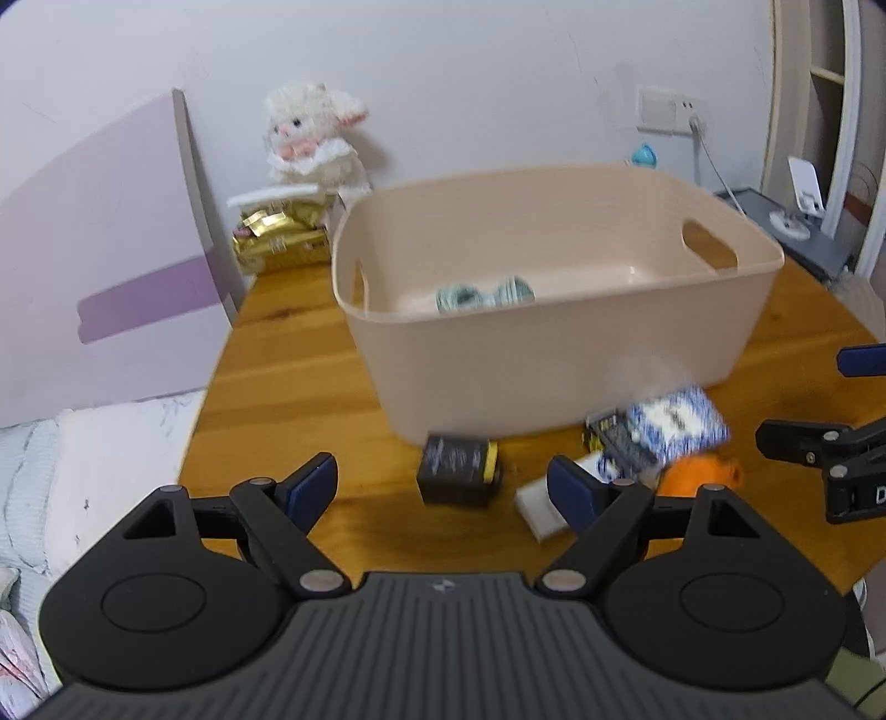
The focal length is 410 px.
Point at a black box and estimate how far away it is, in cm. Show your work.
Location: (459, 471)
Opposite edges: (457, 504), (460, 437)
Size in pixels = sqrt((460 - 457)^2 + (504 - 437)^2) = 67 px
Real size ≈ 3.9 cm
Distance from the camera = focal length * real size / size in pixels = 410 * 3.9 / 67 = 23.9 cm
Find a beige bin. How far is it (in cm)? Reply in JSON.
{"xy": [629, 318], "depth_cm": 19.4}
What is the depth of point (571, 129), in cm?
63.1
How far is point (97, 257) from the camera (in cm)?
54.0
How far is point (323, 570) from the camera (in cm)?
6.3
